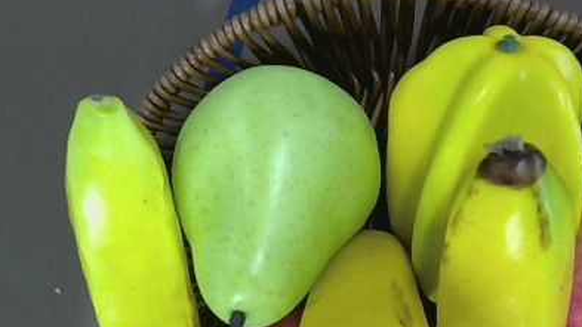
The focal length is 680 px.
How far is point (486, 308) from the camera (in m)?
0.182
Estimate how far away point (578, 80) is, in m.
0.210
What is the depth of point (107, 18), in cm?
26.5
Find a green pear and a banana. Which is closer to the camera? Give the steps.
Green pear: pixel (277, 163), depth ≈ 21.3 cm
Banana: pixel (508, 253), depth ≈ 17.6 cm
Compare the depths: 17.6 < 21.3
Closer: banana
